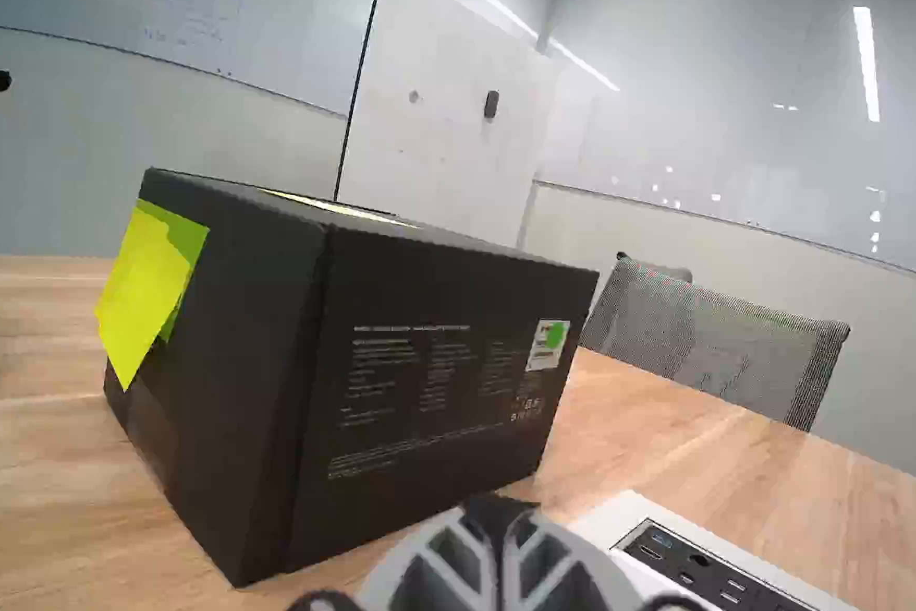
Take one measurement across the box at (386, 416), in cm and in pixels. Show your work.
Actual size ≈ 25.7 cm
Opposite edges: (142, 362), (542, 451)
Size in pixels = √((542 - 142)² + (451 - 362)²) = 410 px
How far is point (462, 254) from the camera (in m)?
0.231
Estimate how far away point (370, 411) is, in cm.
22.0
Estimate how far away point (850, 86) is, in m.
1.978
